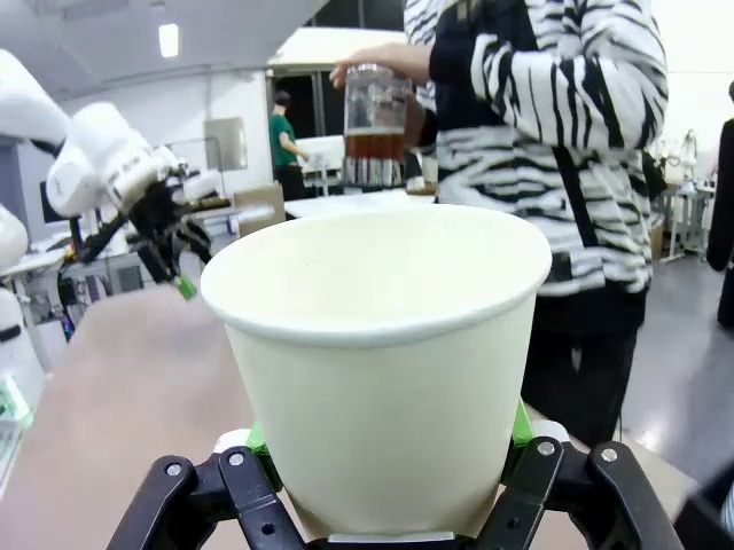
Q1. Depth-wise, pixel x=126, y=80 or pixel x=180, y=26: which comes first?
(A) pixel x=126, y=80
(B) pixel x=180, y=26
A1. B

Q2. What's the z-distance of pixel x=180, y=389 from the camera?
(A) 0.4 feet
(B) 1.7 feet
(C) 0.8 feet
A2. B

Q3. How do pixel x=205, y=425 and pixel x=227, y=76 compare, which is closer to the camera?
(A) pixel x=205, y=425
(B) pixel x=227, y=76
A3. A

